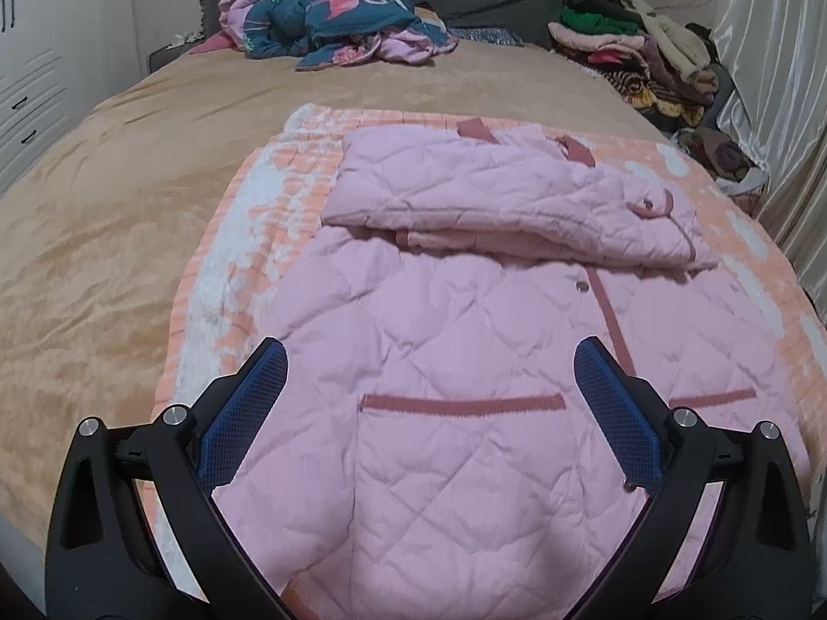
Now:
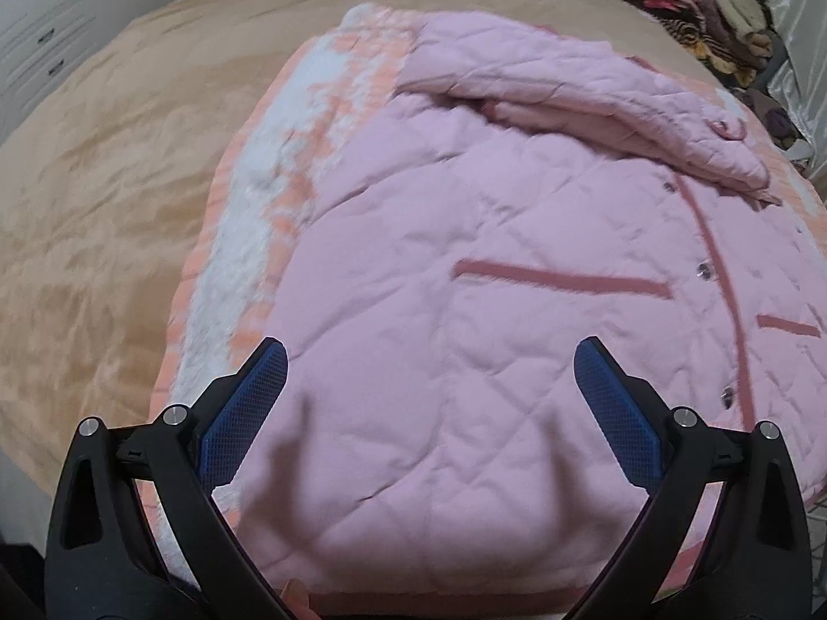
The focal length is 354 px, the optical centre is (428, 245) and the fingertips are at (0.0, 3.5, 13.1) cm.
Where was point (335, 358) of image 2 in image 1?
[270, 475]
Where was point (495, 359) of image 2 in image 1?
[390, 475]
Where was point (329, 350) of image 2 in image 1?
[265, 470]
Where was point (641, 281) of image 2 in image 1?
[530, 398]
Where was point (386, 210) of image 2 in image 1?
[305, 355]
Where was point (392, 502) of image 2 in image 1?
[320, 575]
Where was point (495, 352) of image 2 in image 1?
[390, 470]
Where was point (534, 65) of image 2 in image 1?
[443, 189]
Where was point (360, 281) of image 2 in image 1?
[287, 416]
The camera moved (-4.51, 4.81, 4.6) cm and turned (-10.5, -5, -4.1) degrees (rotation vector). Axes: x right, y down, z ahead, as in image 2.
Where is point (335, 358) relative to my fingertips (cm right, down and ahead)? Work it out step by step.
In image 1: (270, 475)
Lens distortion: too large to triangulate
Depth ≈ 14.4 cm
Right of the camera ≈ -4.0 cm
Down from the camera ≈ 4.9 cm
From the fingertips = (right, down, depth) − fingertips = (-4.0, 4.9, 14.4) − (0.0, 3.5, 13.1) = (-4.0, 1.4, 1.3) cm
If I closed now, would that point be between the fingertips? maybe
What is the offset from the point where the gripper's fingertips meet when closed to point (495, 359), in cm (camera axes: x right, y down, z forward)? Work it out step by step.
In image 1: (390, 475)
Lens distortion: too large to triangulate
Depth ≈ 15.7 cm
Right of the camera ≈ 3.1 cm
Down from the camera ≈ 5.3 cm
From the fingertips = (right, down, depth) − fingertips = (3.1, 5.3, 15.7) − (0.0, 3.5, 13.1) = (3.1, 1.8, 2.6) cm
If I closed now, would that point be between the fingertips? no
